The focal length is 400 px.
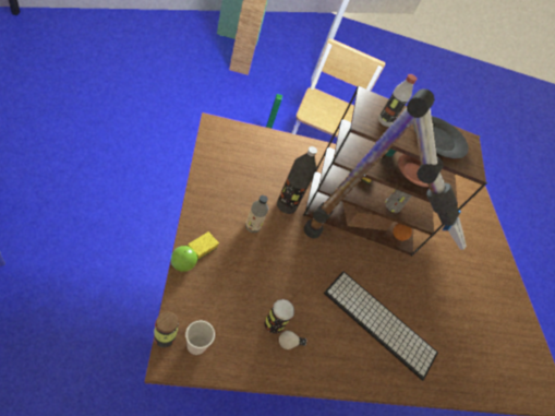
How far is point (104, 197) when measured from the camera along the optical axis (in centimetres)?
249.0

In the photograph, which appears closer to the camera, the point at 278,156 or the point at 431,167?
the point at 431,167

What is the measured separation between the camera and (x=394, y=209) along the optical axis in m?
1.492

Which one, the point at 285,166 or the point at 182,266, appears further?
the point at 285,166

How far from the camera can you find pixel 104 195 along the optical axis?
2.495 metres

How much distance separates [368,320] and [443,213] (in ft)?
1.539

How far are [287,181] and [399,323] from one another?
0.651 m

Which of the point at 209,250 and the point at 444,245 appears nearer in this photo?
the point at 209,250

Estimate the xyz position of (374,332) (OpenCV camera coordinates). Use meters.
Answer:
(0.333, 0.426, 1.342)

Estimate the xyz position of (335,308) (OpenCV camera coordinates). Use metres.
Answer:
(0.202, 0.351, 1.374)

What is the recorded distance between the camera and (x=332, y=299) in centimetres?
138.2

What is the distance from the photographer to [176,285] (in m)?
1.268

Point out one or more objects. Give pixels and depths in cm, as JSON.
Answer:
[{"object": "plate", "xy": [448, 139], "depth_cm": 136.5}, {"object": "can", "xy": [278, 316], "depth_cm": 116.7}, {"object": "bottle", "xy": [298, 181], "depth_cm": 143.8}, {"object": "cup", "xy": [200, 336], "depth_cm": 118.2}]

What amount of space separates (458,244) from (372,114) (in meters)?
0.502

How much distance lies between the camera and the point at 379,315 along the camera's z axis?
1.391 meters

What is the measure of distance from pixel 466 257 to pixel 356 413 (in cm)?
104.6

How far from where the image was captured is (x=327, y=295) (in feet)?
4.545

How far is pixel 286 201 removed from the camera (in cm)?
153.0
